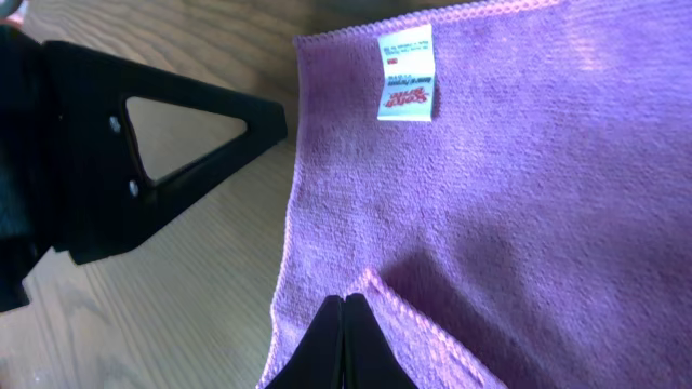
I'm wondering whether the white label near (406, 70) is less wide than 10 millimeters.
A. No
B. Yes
A
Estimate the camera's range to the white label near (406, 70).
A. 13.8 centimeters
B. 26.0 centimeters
A
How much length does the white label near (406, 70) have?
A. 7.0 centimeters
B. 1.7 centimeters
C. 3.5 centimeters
C
